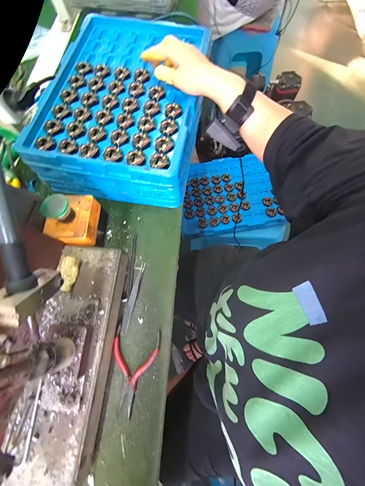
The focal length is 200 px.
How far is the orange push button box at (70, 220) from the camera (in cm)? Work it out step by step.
Edges: (39, 209), (101, 209)
Physical span ≈ 10.3 cm
Span in pixels = 101 - 39 = 62 px
Distance = focal length · physical span / span in pixels = 200 · 10.3 / 62 = 33.2 cm
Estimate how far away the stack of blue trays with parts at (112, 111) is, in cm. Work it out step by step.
Edges: (123, 17), (97, 197)
Physical span ≈ 36.7 cm
Span in pixels = √((123 - 97)² + (197 - 17)²) = 182 px
Distance = focal length · physical span / span in pixels = 200 · 36.7 / 182 = 40.3 cm
